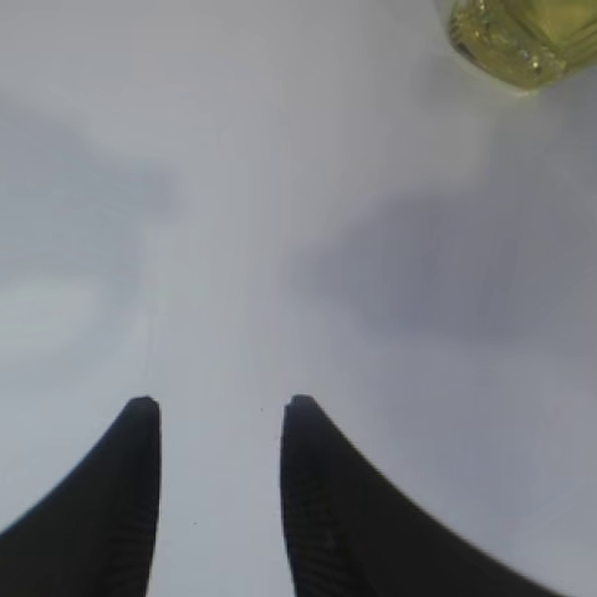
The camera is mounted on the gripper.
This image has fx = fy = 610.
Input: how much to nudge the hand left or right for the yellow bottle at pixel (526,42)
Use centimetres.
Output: right 13.5 centimetres
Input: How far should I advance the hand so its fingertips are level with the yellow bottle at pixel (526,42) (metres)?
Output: 0.190 metres
